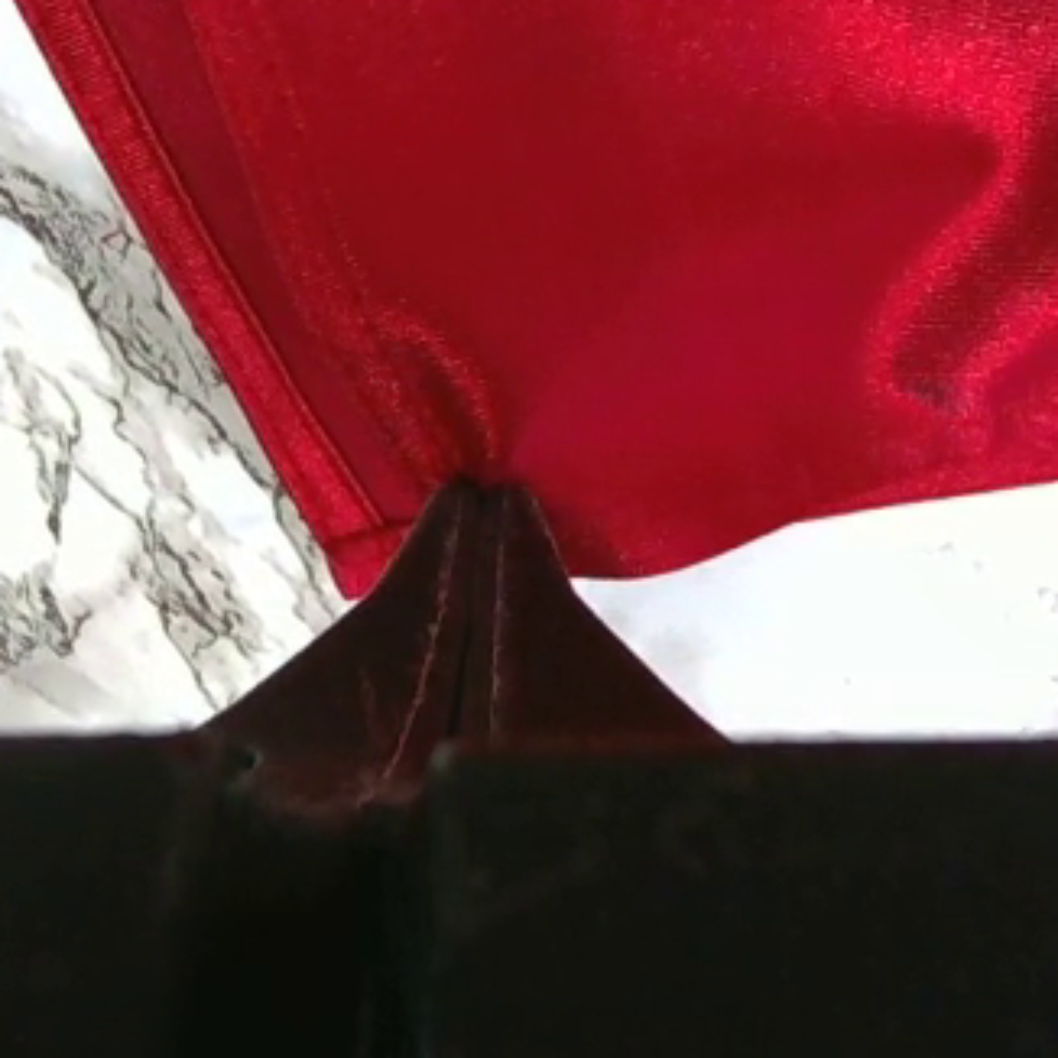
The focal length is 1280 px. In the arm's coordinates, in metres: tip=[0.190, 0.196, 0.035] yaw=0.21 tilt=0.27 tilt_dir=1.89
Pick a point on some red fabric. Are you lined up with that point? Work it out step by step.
Red fabric: pixel (728, 50)
Where the gripper would land: (495, 407)
Error right in the image ~ 0.028 m
Error up in the image ~ 0.048 m
Image right, in the arm's axes = (cos(yaw), sin(yaw)) = (cos(0.21), sin(0.21)) = (0.978, 0.208)
Image up, in the arm's axes = (-sin(yaw), cos(yaw)) = (-0.208, 0.978)
Move = error right * image right + error up * image up = 0.028 * (0.978, 0.208) + 0.048 * (-0.208, 0.978) = (0.017, 0.053) m
Target = tip + move = (0.190, 0.196) + (0.017, 0.053) = (0.207, 0.249) m
Length of the move = sqrt(0.017**2 + 0.053**2) = 0.056 m
Lined up (within 0.02 m)? 0.056 >= 0.02, so no
